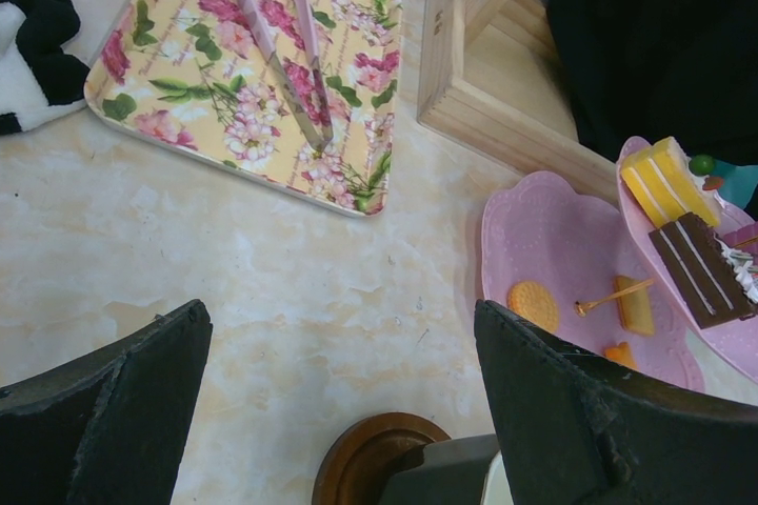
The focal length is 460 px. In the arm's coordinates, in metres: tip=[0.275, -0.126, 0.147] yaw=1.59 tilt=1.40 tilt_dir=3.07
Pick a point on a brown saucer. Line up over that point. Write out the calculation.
Brown saucer: at (360, 465)
Going straight down, the gripper lands at: (236, 391)
Offset right in the picture: about 0.074 m
Offset up in the picture: about -0.035 m
Picture right, in the arm's axes = (cos(yaw), sin(yaw)) = (cos(1.59), sin(1.59)) = (-0.019, 1.000)
Picture up, in the arm's axes = (-sin(yaw), cos(yaw)) = (-1.000, -0.019)
Move = offset right * picture right + offset up * picture up = 0.074 * (-0.019, 1.000) + (-0.035) * (-1.000, -0.019) = (0.034, 0.075) m
Goal = tip + move = (0.275, -0.126) + (0.034, 0.075) = (0.309, -0.051) m
Distance to move = sqrt(0.034^2 + 0.075^2) = 0.082 m
Lined up before moving (within 0.02 m)? 0.082 >= 0.02, so no
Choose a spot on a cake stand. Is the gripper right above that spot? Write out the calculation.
Cake stand: at (744, 341)
Going straight down, the gripper lands at: (236, 391)
Offset right in the picture: about 0.315 m
Offset up in the picture: about 0.040 m
Picture right, in the arm's axes = (cos(yaw), sin(yaw)) = (cos(1.59), sin(1.59)) = (-0.019, 1.000)
Picture up, in the arm's axes = (-sin(yaw), cos(yaw)) = (-1.000, -0.019)
Move = offset right * picture right + offset up * picture up = 0.315 * (-0.019, 1.000) + 0.040 * (-1.000, -0.019) = (-0.046, 0.314) m
Goal = tip + move = (0.275, -0.126) + (-0.046, 0.314) = (0.229, 0.188) m
Distance to move = sqrt((-0.046)^2 + 0.314^2) = 0.317 m
Lined up (within 0.02 m)? 0.317 >= 0.02, so no
